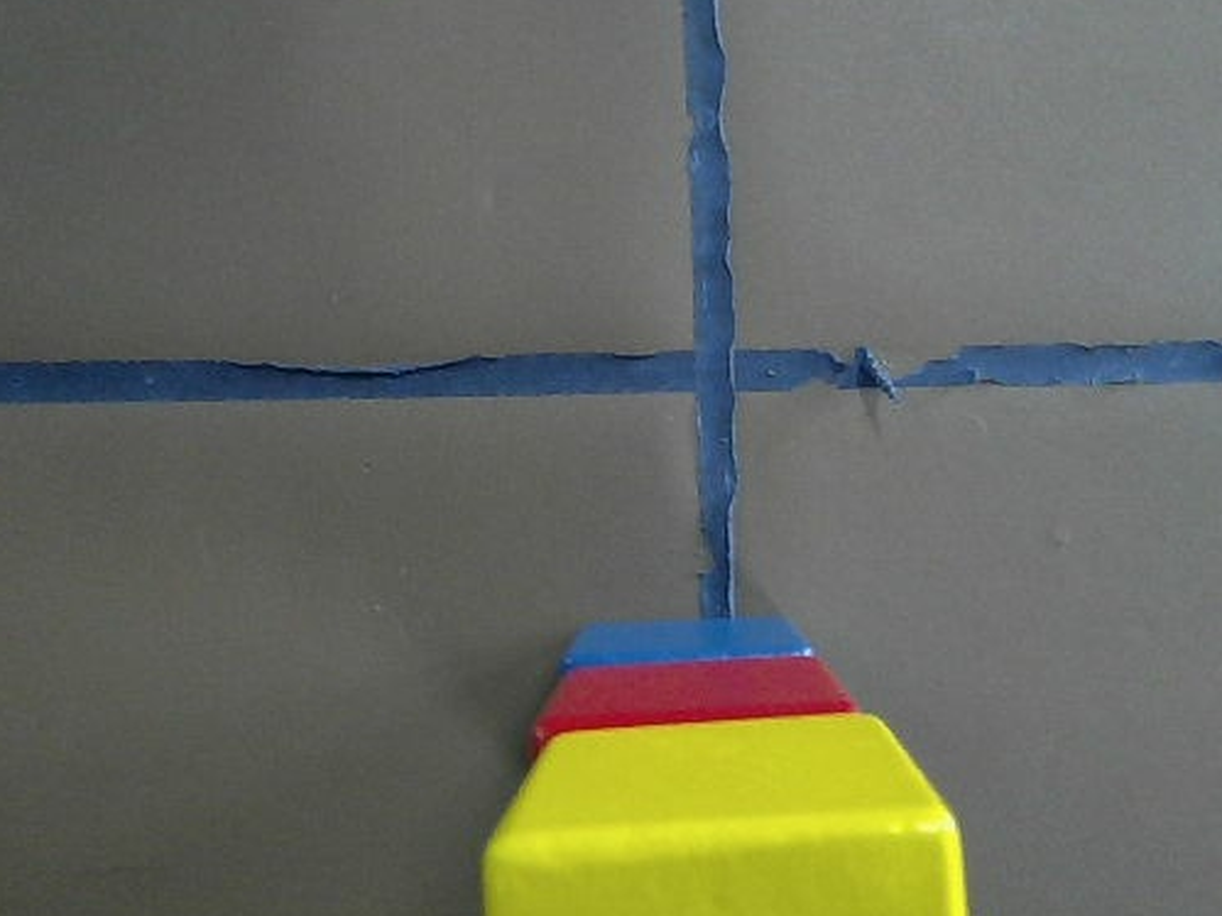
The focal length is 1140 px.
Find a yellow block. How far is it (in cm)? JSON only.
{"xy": [782, 851], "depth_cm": 12.2}
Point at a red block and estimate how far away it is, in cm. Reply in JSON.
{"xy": [743, 689], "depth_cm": 18.4}
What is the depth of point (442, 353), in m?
0.271
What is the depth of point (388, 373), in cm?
27.1
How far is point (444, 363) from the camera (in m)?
0.271
